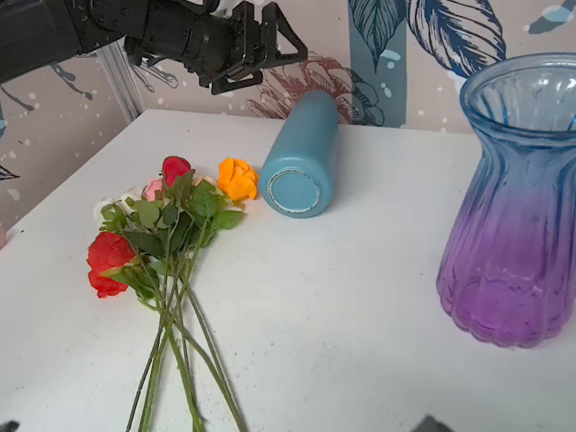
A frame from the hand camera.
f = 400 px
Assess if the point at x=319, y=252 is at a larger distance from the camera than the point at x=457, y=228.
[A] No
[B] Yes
[B]
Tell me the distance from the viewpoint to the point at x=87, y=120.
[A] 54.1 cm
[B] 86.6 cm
[B]
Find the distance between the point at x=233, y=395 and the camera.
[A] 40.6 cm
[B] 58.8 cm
[A]
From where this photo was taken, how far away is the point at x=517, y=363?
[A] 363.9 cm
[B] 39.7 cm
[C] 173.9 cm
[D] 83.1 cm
[B]
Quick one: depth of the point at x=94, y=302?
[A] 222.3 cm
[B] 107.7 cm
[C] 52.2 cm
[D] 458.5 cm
[C]
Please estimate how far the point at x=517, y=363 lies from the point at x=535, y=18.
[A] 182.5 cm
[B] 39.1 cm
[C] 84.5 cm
[B]
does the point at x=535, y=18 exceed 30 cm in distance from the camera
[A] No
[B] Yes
[B]
